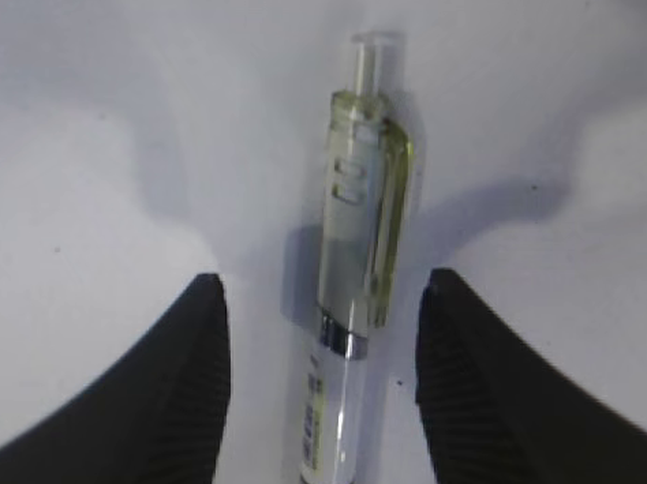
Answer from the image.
Question: Which way and how far, horizontally and vertically, to line the fingers up with the clicker pen located at (354, 300)? [mm]
Answer: right by 7 mm, down by 7 mm

Question: If the hand keeps moving straight where it points, how far until the fingertips are level with the clicker pen located at (354, 300)? [mm]
Answer: about 6 mm

